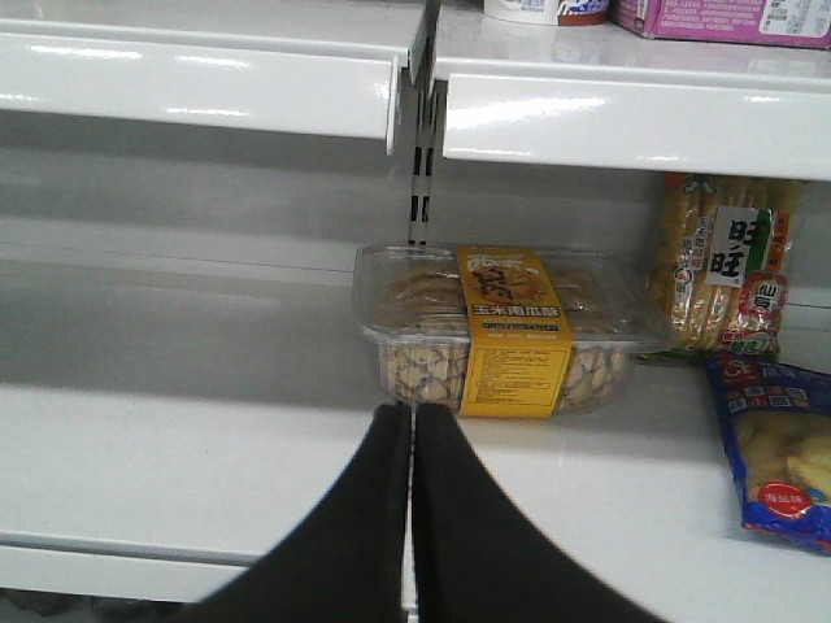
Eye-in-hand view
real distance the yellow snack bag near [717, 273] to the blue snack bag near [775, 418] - 14.3 centimeters
